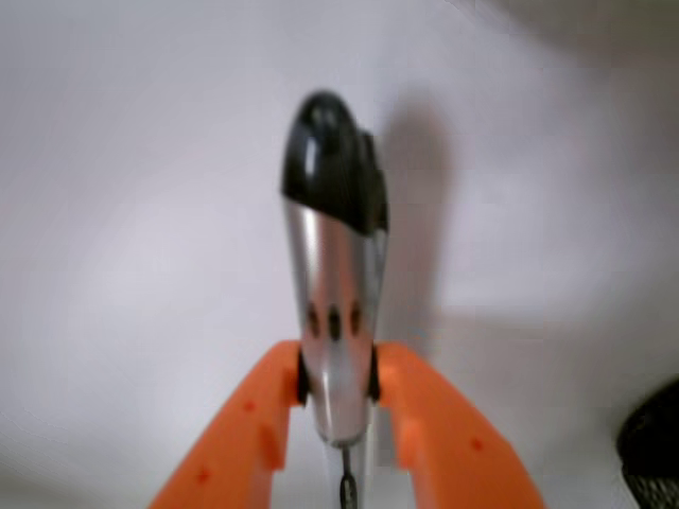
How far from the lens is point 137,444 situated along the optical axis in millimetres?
129

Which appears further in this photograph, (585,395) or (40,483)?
(40,483)

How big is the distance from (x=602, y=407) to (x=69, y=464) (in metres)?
0.187

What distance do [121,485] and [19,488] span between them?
0.162 ft

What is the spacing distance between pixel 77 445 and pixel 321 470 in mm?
89

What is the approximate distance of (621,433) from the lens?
11.3 centimetres

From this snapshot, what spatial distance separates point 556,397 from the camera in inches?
4.32

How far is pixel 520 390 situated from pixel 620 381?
2.7cm

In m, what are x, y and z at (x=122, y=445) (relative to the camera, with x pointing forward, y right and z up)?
(0.129, -0.082, -0.066)

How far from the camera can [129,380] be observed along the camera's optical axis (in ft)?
0.381

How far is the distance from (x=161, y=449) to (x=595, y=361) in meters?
0.147

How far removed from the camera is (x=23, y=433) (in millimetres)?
123

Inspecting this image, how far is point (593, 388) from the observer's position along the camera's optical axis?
0.349ft

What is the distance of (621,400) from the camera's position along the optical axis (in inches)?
4.18

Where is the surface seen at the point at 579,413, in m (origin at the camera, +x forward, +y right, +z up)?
(0.111, 0.070, -0.047)

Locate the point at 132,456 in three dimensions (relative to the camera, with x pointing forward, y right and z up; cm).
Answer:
(13.3, -8.1, -7.2)

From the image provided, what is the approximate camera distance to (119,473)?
0.139 m

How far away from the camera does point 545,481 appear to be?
0.137 m

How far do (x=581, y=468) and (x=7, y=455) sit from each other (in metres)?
0.212
